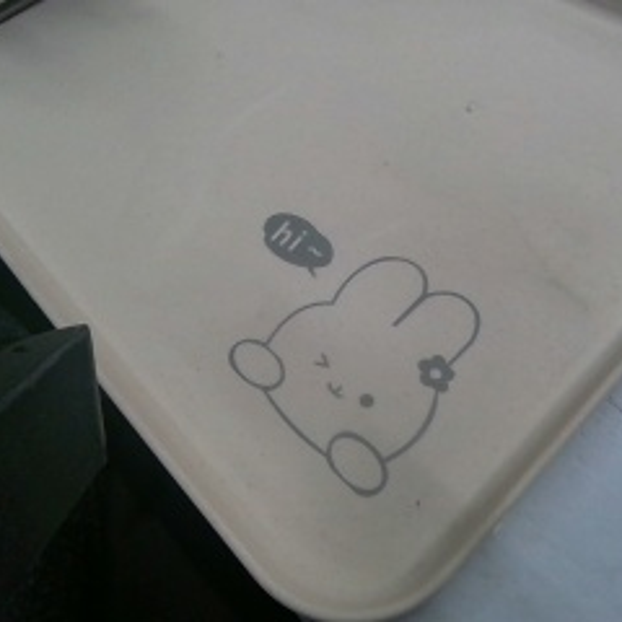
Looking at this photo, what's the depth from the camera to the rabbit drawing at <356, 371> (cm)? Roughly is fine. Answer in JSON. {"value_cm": 18}
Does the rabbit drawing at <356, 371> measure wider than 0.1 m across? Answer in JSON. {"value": false}
